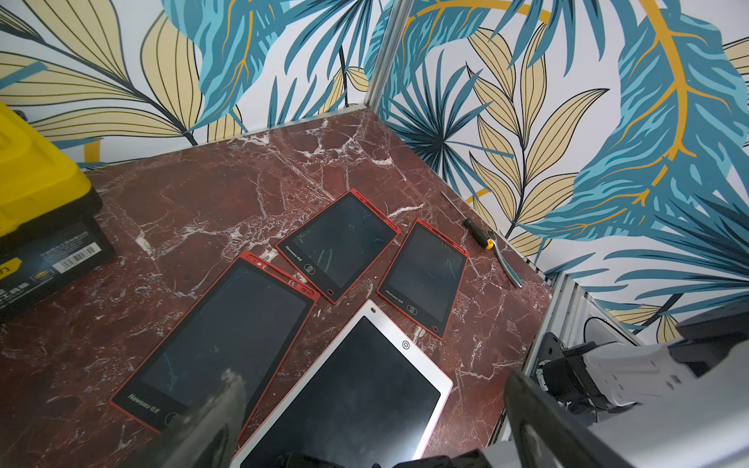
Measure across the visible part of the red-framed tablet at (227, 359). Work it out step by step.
Actual size ≈ 14.4 cm
Edges: (181, 319), (264, 392)
Apparent size = √((264 - 181)² + (392 - 319)²) = 111 px
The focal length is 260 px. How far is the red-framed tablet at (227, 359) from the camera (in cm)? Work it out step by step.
Distance = focal length × actual size / apparent size = 260 × 14.4 / 111 = 33.7 cm
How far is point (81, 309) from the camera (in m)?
0.322
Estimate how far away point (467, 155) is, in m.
0.734
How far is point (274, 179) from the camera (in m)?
0.536
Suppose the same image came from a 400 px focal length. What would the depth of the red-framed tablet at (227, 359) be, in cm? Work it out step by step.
Distance = focal length × actual size / apparent size = 400 × 14.4 / 111 = 51.9 cm
